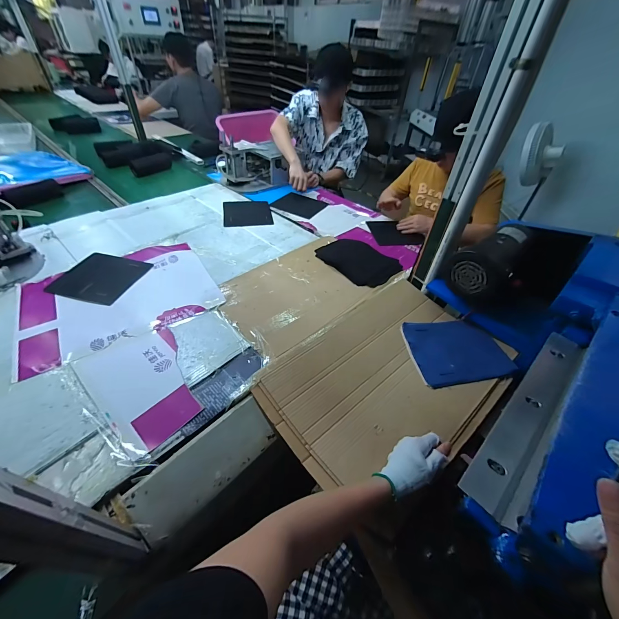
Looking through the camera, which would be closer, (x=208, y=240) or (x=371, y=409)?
(x=371, y=409)

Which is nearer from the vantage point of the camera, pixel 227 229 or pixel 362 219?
pixel 227 229

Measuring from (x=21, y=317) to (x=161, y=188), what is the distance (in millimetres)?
981

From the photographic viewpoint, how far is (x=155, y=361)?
0.672 m

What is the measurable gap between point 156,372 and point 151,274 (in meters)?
0.384

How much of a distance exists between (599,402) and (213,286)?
0.847m

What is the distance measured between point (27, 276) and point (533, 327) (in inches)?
58.13

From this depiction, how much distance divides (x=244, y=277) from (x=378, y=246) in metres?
0.548

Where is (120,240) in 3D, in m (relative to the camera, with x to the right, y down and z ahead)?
(-0.683, -0.248, 1.036)

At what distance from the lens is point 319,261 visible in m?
0.999

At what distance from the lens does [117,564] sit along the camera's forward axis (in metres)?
0.387

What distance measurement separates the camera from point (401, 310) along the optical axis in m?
0.796

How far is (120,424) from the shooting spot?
1.888ft

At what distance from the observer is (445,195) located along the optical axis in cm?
71.1

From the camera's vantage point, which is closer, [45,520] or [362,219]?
[45,520]

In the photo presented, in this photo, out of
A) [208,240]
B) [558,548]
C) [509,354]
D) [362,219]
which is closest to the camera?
[558,548]

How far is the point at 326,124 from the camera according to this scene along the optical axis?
1531mm

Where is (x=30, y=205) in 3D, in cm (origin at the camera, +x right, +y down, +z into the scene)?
(-119.6, -44.5, 123.1)

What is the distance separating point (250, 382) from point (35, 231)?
1.047 meters

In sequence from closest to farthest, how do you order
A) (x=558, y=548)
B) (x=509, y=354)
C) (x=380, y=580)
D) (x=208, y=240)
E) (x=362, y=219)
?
1. (x=558, y=548)
2. (x=380, y=580)
3. (x=509, y=354)
4. (x=208, y=240)
5. (x=362, y=219)

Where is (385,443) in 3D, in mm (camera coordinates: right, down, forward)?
(145, 257, 550)

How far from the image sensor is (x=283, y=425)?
575mm

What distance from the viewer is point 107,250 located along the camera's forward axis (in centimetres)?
98.8
